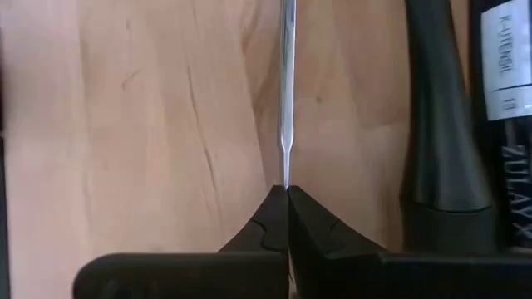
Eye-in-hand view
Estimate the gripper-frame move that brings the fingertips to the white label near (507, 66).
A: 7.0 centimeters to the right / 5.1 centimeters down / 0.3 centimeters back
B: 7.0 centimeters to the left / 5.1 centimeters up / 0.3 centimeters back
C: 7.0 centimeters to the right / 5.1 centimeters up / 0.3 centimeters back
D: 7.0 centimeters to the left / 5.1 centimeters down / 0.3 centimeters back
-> C: 7.0 centimeters to the right / 5.1 centimeters up / 0.3 centimeters back
